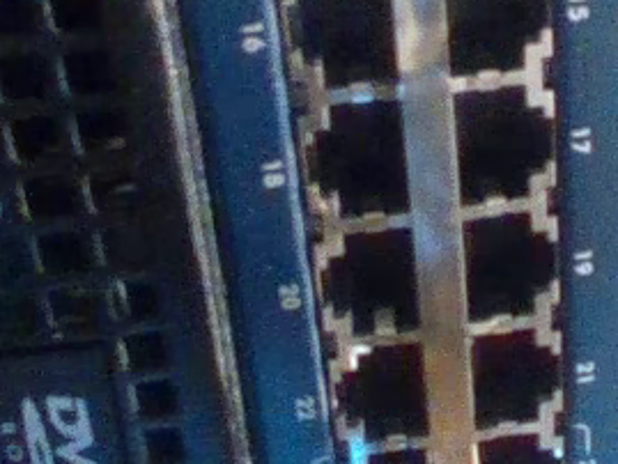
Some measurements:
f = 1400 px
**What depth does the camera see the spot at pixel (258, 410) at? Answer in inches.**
6.1 in

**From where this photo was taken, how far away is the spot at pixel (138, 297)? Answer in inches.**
5.4 in

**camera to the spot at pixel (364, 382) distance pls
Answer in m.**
0.160 m

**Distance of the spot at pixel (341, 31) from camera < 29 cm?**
yep

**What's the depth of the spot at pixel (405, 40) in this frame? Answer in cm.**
13.8 cm

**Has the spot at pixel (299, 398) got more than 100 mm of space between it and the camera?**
yep

